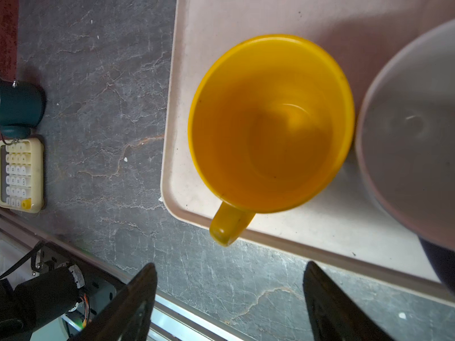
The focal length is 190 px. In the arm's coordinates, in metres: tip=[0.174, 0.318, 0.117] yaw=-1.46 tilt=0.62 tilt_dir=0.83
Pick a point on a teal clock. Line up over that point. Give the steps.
Teal clock: at (8, 103)
Going straight down, the gripper lands at: (273, 221)
Gap right in the image ≈ -0.416 m
Gap up in the image ≈ 0.143 m
Image right, in the arm's axes = (cos(yaw), sin(yaw)) = (cos(-1.46), sin(-1.46)) = (0.111, -0.994)
Image up, in the arm's axes = (-sin(yaw), cos(yaw)) = (0.994, 0.111)
Move = gap right × image right + gap up × image up = -0.416 × (0.111, -0.994) + 0.143 × (0.994, 0.111) = (0.096, 0.429) m
Goal = tip + move = (0.174, 0.318) + (0.096, 0.429) = (0.270, 0.747) m
Length of the move = √(0.096² + 0.429²) = 0.440 m
Lined up before the move (within 0.02 m)? 0.440 ≥ 0.02, so no
